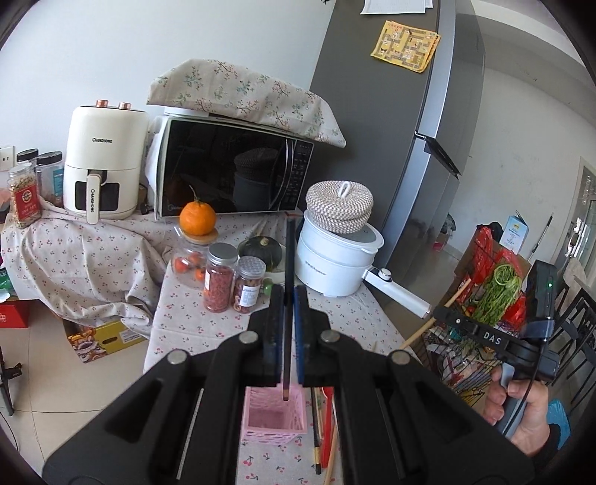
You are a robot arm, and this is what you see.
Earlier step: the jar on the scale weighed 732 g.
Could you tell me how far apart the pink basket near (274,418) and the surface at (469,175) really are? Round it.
about 302 centimetres
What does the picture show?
A gripper reaches over a table with a flowery cloth, holding kitchen appliances, jars and a small basket, with a fridge behind and a hand holding another gripper at the right.
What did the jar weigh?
732 g
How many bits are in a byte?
Eight bits
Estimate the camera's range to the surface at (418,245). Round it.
about 95 centimetres
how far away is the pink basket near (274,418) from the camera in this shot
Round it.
about 28 centimetres
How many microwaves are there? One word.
One
